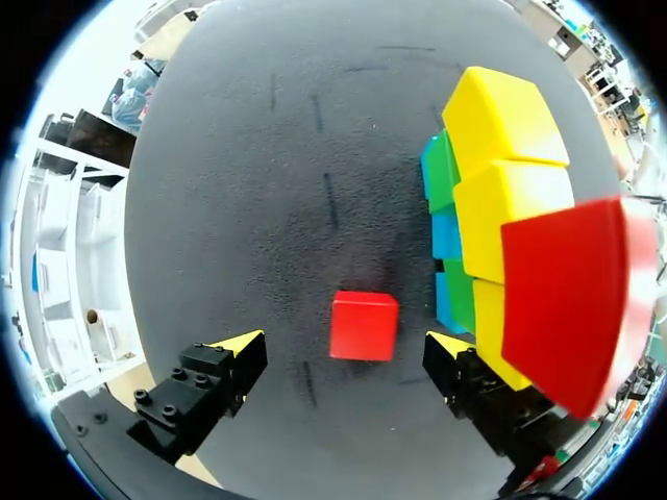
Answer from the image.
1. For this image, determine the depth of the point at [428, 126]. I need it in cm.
12.5 cm
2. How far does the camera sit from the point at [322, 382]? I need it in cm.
13.0 cm
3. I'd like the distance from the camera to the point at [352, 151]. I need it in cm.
12.8 cm
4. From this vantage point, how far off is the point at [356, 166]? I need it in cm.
12.8 cm
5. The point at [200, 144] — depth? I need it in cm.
13.5 cm
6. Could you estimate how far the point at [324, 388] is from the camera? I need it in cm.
13.0 cm
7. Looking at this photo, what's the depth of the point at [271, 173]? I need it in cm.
13.1 cm
